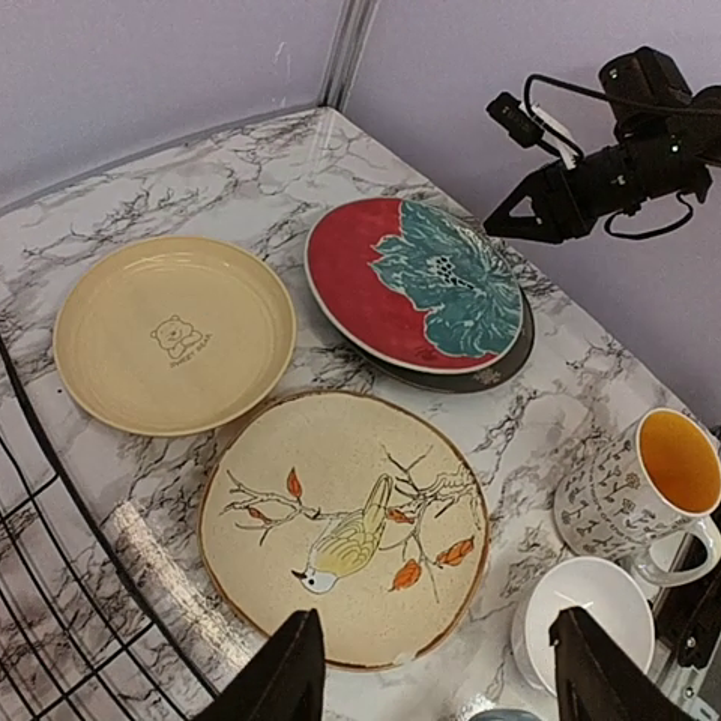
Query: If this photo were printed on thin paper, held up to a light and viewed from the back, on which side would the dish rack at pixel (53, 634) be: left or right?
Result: Right
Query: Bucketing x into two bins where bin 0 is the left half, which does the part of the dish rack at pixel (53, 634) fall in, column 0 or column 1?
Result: Column 0
